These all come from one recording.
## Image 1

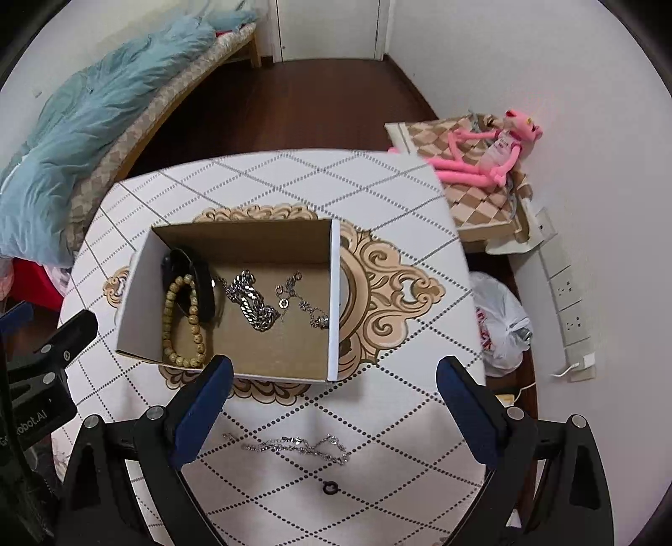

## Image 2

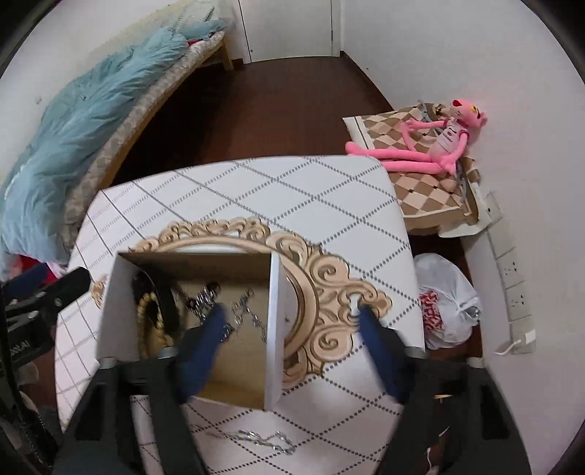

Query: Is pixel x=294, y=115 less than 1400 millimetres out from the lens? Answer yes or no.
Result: Yes.
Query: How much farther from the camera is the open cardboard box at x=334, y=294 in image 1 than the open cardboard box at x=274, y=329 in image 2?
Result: 22 millimetres.
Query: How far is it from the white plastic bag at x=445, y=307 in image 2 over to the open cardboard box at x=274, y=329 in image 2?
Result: About 489 millimetres.
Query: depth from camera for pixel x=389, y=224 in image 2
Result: About 253 millimetres.
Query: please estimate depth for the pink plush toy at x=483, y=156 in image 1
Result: About 581 millimetres.
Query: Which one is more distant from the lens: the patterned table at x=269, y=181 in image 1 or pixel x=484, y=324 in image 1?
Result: Pixel x=484, y=324 in image 1.
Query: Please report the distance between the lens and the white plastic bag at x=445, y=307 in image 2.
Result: About 437 millimetres.
